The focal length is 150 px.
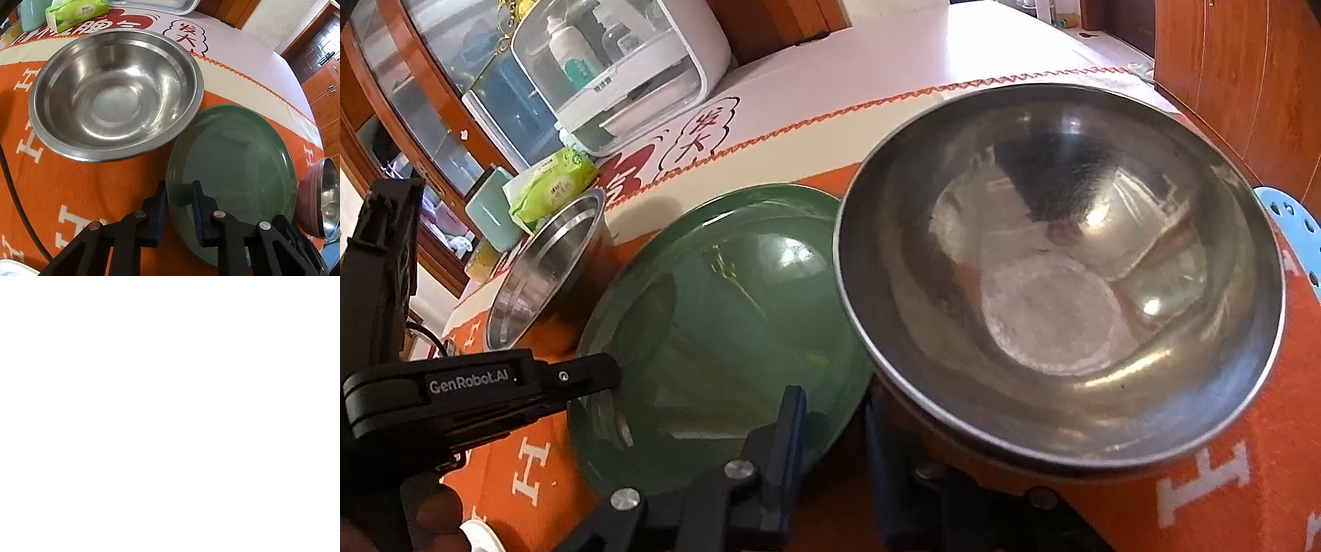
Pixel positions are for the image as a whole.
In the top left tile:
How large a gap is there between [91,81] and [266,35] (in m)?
0.576

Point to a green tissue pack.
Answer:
(78, 9)

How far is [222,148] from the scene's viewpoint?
0.474 ft

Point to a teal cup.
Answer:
(32,12)

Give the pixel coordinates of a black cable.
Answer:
(4, 168)

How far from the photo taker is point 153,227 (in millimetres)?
68

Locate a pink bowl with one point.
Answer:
[308, 197]

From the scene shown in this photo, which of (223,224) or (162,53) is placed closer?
(223,224)

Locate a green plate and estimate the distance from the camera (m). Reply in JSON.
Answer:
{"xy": [231, 173], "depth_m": 0.139}

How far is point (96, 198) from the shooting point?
11.1 cm

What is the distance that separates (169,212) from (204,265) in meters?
0.070

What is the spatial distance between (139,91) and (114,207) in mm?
118

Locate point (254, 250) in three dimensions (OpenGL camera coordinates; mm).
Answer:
(44, -58, -52)

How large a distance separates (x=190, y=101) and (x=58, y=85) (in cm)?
13.5

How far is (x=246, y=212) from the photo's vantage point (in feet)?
0.416

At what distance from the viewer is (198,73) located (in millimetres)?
120

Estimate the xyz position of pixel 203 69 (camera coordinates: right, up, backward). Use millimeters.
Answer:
(49, 105, -207)

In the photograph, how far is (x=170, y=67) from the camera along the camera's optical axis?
0.463 feet

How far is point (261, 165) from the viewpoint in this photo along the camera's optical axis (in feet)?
0.491

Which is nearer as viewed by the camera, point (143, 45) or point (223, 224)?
point (223, 224)

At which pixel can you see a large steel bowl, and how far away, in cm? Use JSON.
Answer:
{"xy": [114, 92], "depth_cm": 15.3}

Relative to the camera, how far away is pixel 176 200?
0.377ft

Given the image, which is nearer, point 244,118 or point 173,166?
point 173,166
